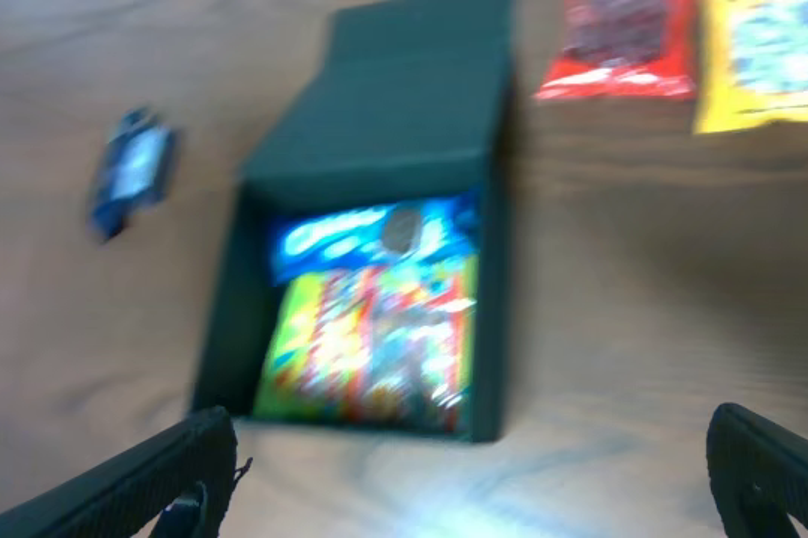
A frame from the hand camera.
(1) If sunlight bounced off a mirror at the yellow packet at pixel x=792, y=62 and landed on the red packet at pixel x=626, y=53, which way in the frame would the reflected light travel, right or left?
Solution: left
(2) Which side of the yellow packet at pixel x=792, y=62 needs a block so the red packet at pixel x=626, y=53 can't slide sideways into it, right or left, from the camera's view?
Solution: left
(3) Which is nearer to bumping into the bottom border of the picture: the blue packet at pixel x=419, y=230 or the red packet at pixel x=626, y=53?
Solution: the blue packet
